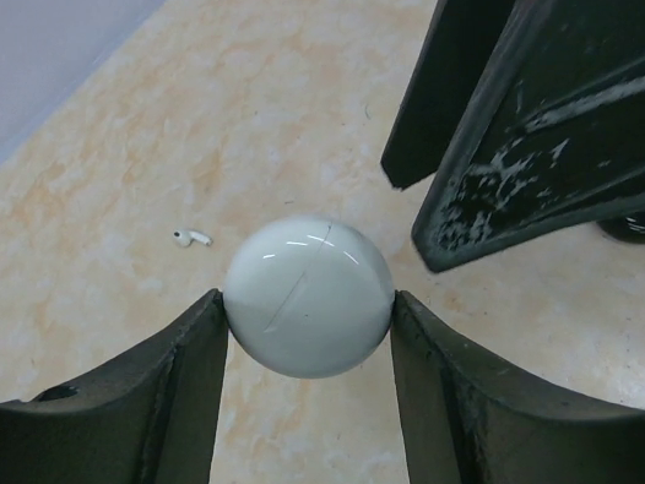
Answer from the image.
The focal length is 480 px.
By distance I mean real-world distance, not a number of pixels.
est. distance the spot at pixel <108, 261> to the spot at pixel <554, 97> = 40.7 cm
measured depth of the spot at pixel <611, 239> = 30.6 cm
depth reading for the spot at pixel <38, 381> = 38.6 cm
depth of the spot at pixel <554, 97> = 9.1 cm
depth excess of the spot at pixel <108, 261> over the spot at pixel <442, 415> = 33.2 cm
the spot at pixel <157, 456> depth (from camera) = 8.0 cm
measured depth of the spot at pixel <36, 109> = 54.4 cm
